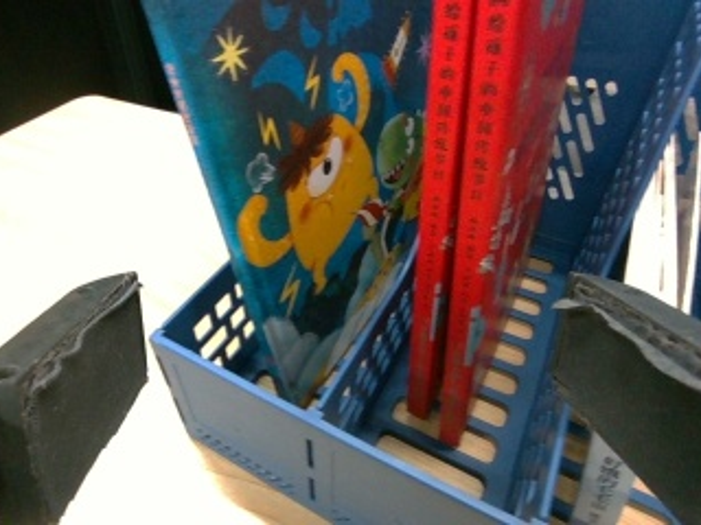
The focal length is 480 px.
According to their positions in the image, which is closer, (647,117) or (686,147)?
(647,117)

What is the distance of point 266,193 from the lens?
0.664ft

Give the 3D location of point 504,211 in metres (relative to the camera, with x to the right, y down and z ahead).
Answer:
(0.058, -0.020, 0.188)

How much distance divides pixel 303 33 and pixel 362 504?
20.0 centimetres

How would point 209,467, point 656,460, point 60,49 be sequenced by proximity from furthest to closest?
1. point 60,49
2. point 209,467
3. point 656,460

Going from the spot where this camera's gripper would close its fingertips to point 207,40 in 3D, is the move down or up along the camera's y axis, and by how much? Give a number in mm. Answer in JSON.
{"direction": "up", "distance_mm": 82}

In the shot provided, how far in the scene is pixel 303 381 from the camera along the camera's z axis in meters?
0.266

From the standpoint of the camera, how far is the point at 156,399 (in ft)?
0.921

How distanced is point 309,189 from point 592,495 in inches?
6.96

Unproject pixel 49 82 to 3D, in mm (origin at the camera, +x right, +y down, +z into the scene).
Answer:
(-1024, -615, 1517)

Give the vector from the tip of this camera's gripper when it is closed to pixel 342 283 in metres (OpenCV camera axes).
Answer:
(-0.004, 0.006, 0.168)

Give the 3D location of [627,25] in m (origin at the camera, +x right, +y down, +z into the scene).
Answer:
(0.151, -0.131, 0.274)

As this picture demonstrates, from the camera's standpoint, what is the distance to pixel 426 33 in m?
0.300

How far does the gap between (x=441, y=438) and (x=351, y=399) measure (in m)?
0.067

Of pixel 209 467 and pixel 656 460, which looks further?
pixel 209 467

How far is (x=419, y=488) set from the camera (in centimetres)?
16.7

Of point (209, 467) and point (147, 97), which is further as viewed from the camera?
point (147, 97)

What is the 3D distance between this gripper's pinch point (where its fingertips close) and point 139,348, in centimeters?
4.8

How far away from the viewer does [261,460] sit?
228mm

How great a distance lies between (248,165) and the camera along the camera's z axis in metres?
0.189

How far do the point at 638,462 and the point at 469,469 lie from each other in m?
0.194

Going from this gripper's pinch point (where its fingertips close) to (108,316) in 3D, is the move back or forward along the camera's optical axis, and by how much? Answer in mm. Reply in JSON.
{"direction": "back", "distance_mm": 39}

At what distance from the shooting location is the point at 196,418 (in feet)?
0.784

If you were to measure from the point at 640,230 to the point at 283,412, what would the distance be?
0.160m

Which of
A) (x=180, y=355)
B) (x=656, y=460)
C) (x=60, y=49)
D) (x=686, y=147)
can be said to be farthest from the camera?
(x=60, y=49)

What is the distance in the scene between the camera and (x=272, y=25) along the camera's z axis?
183 mm

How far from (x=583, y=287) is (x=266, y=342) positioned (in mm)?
168
